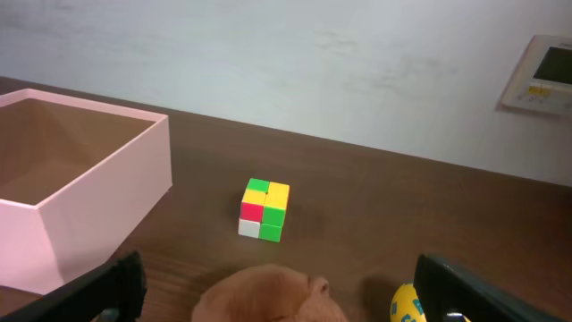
Question: With focus locked on the brown plush animal, does the multicolour cube seen at column 264, row 199 sit in front of the focus or behind the focus?
Answer: Behind the focus

Question: If the photo is revealed on screen with a downward wipe, which of the multicolour cube seen at column 264, row 199 or the brown plush animal shows up first?
Answer: The multicolour cube

